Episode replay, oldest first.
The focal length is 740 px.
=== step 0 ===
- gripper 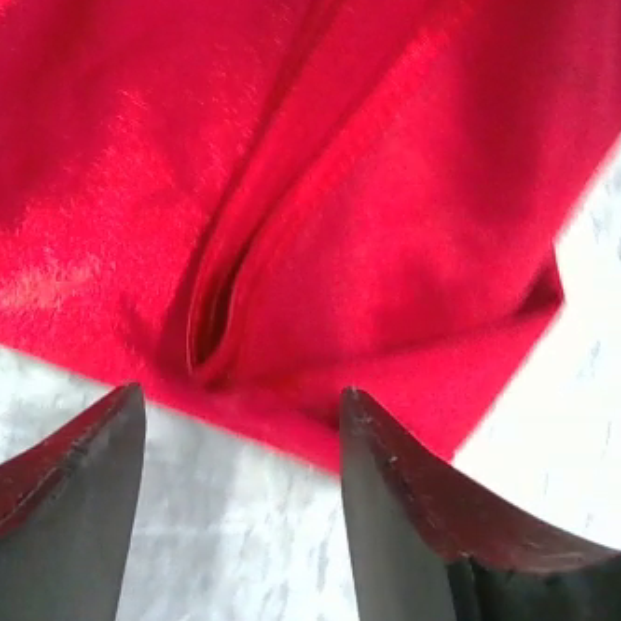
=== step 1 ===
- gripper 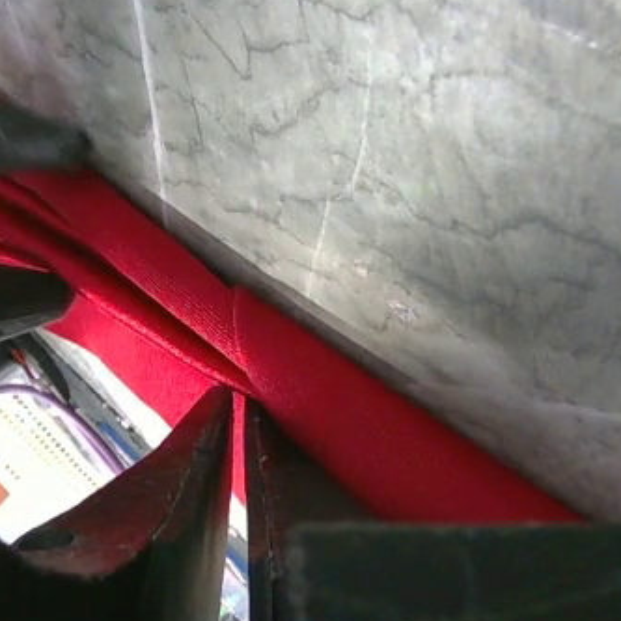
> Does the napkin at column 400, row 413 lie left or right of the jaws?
right
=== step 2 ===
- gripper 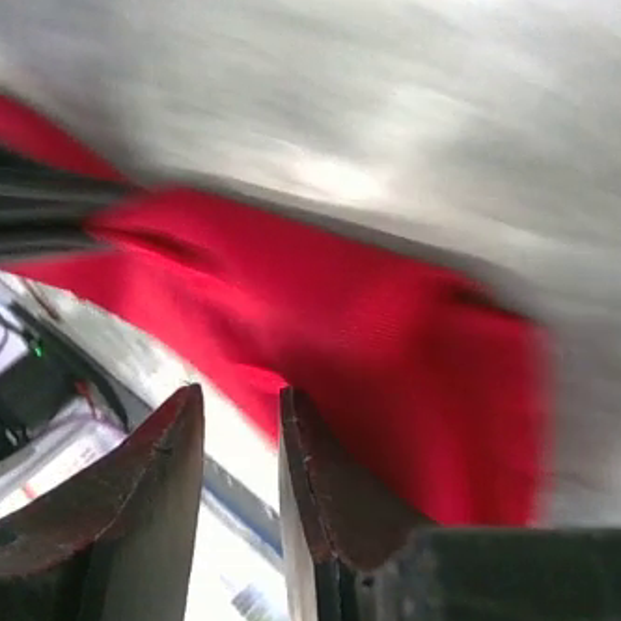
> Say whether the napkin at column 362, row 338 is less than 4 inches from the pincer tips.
yes
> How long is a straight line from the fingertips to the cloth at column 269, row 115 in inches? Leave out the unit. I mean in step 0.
3
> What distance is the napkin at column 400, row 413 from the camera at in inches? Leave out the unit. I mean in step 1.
4
